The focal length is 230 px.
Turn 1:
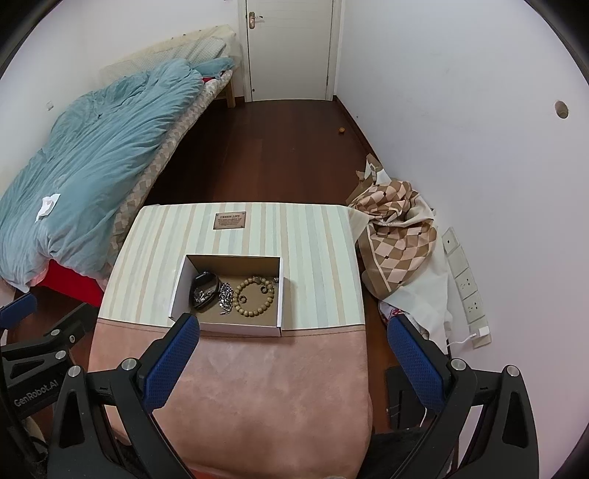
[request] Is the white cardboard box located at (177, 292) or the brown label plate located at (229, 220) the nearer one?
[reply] The white cardboard box is in front.
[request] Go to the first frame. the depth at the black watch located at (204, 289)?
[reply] Estimated at 415 millimeters.
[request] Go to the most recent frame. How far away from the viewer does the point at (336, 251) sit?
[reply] It's about 470 millimeters away.
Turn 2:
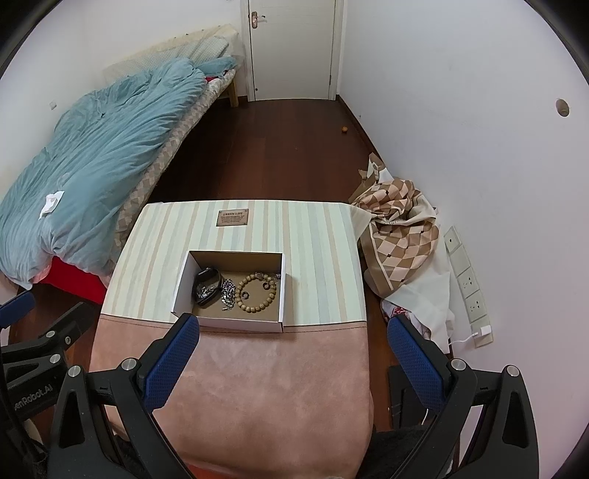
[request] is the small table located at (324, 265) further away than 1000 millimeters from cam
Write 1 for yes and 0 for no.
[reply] 0
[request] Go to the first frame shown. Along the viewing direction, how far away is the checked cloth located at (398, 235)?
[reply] It's roughly 800 millimeters from the lens.
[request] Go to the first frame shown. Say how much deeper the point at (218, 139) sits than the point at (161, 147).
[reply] Roughly 837 millimeters farther from the camera.
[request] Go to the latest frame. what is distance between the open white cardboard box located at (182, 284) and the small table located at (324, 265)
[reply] About 271 millimeters, straight-line.
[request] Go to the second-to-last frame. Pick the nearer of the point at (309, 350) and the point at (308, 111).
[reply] It's the point at (309, 350).
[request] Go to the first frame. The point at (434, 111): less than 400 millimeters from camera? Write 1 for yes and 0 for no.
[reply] 0
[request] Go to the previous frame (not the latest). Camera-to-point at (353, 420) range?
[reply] That's 288 millimeters.
